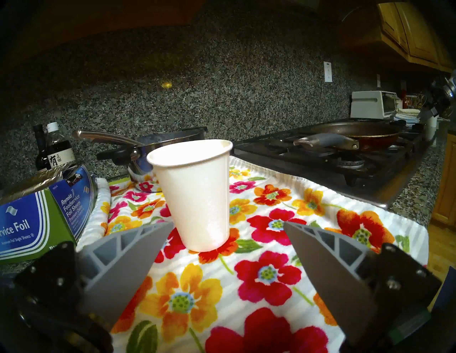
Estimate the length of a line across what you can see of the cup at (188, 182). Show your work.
Real size ≈ 12.0 cm
Edge pixels: (185, 246), (190, 141)
Size in the image = √((190 − 185)² + (246 − 141)²) = 105 px
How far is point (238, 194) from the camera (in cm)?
30.0
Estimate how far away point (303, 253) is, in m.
0.090
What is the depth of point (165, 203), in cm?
29.5
